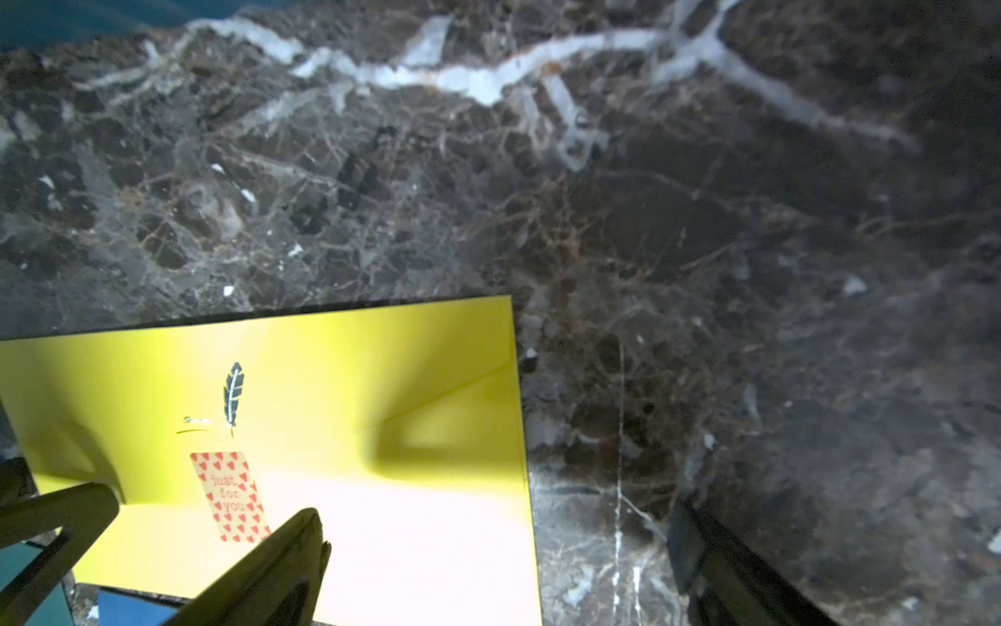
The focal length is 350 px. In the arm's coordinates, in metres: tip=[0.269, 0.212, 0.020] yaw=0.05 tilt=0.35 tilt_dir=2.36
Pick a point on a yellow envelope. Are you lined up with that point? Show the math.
Yellow envelope: at (373, 409)
Where the gripper would land: (506, 493)
Gap right in the picture ≈ -0.042 m
Gap up in the picture ≈ 0.022 m
Picture right, in the arm's axes = (cos(yaw), sin(yaw)) = (cos(0.05), sin(0.05)) = (0.999, 0.050)
Picture up, in the arm's axes = (-sin(yaw), cos(yaw)) = (-0.050, 0.999)
Move = gap right × picture right + gap up × picture up = -0.042 × (0.999, 0.050) + 0.022 × (-0.050, 0.999) = (-0.043, 0.020) m
Goal = tip + move = (0.269, 0.212) + (-0.043, 0.020) = (0.226, 0.232) m
Length of the move = √((-0.043)² + 0.020²) = 0.047 m
Lined up (within 0.02 m)? 0.047 ≥ 0.02, so no
